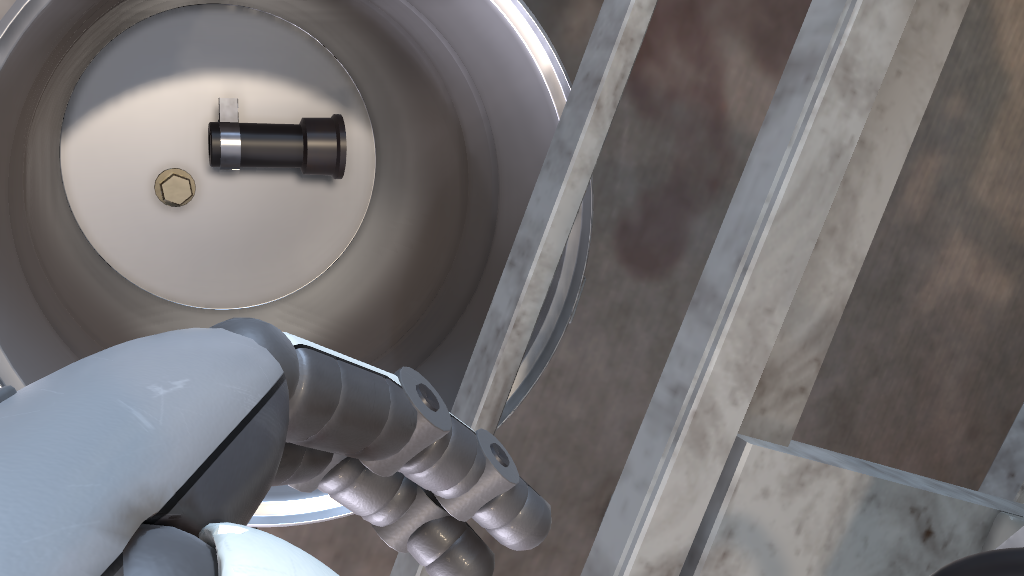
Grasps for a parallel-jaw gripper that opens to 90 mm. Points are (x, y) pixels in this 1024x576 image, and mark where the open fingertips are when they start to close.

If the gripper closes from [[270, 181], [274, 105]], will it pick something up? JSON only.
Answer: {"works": true}

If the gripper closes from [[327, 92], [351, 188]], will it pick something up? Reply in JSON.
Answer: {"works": false, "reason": "blocked"}

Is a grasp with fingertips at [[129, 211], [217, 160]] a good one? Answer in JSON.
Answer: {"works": false, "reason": "blocked"}

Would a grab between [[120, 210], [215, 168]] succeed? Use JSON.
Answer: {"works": false, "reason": "blocked"}

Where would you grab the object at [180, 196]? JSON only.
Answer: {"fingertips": [[154, 145], [193, 226]]}

